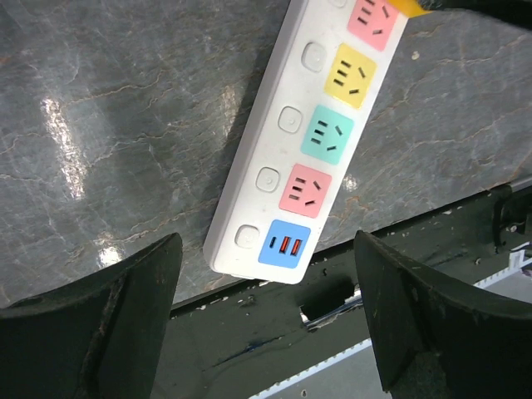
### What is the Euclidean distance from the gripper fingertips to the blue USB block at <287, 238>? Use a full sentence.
From the end effector fingertips to the blue USB block at <287, 238> it is 92 millimeters.

